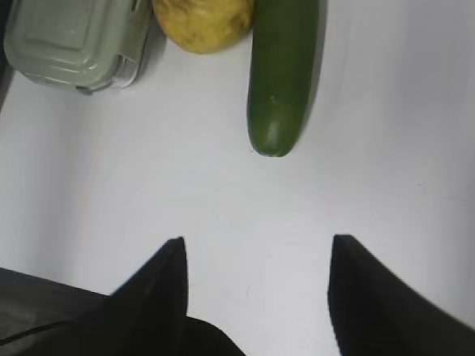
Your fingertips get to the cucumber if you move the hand 20 mm to the right, 27 mm up and 176 mm forward.
